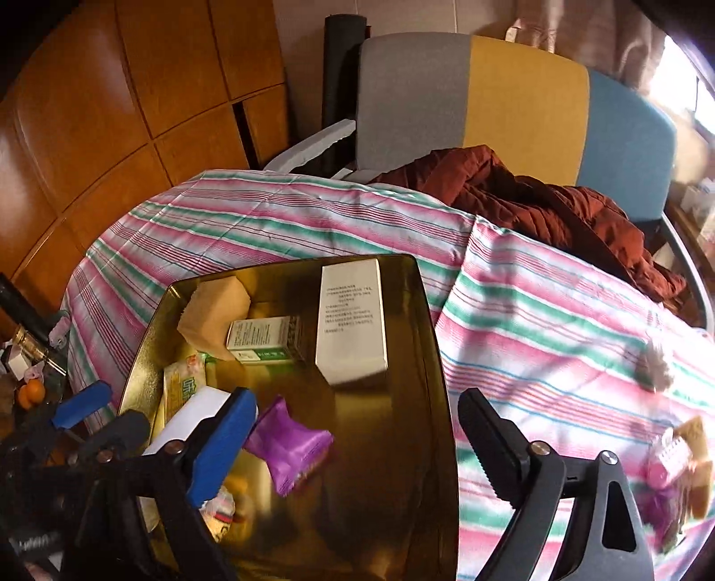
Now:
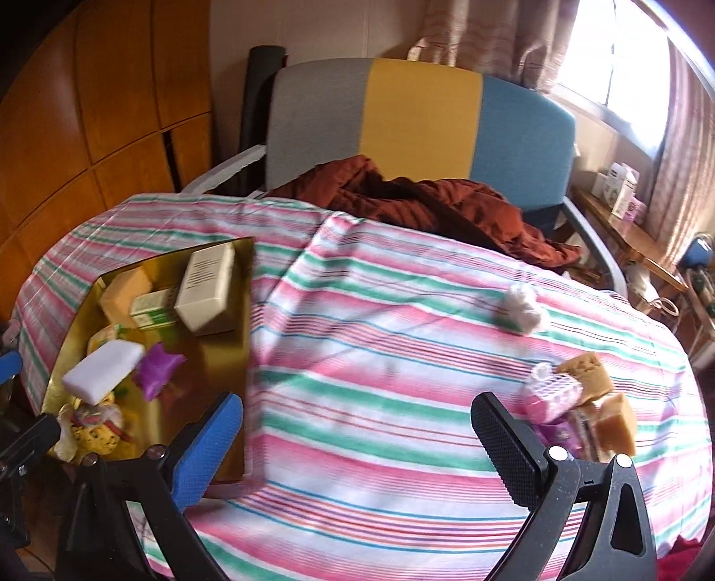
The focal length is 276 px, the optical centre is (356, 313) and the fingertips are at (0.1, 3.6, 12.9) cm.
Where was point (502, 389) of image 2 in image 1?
[636, 453]
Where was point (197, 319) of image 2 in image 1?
[342, 375]
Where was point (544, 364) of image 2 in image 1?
[669, 429]
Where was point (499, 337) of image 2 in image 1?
[639, 395]
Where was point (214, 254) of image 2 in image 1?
[360, 278]
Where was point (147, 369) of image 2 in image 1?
[271, 450]
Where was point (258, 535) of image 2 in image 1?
out of view
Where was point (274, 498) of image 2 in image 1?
out of view
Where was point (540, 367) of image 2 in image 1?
[667, 434]
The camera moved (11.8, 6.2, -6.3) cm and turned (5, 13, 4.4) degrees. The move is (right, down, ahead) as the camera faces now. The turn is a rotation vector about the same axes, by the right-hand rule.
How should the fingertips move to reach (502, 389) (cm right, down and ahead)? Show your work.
Match in image 1: (636, 453)
Lens distortion: too large to triangulate
Depth by eye ≈ 25.8 cm
Right of the camera ≈ 15.6 cm
Down from the camera ≈ 8.2 cm
From the fingertips = (right, down, depth) - fingertips = (15.6, 8.2, 25.8) - (0.1, 3.6, 12.9) = (15.5, 4.6, 12.9) cm
Between the fingers? no
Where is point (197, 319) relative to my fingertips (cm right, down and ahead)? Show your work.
Match in image 1: (342, 375)
Lens distortion: large, but it mostly cancels out here
Without the rotation = (342, 375) rotated by (-5, -13, -4.4) degrees = (282, 407)
Parallax in y = 407 - 319 = 88 px
Pixels from centre = 407 - 313 = 94 px
Depth = (focal length × move down - pixels from centre × move ahead) / parallax = (276 × 6.2 - 94 × (-6.3)) / 88 = (1711.2 - (-592.2)) / 88 = 2303.4 / 88 = 26.2 cm
Right of the camera ≈ -17.1 cm
Down from the camera ≈ 0.6 cm
From the fingertips = (right, down, depth) - fingertips = (-17.1, 0.6, 26.2) - (0.1, 3.6, 12.9) = (-17.2, -3.0, 13.3) cm
Between the fingers? no
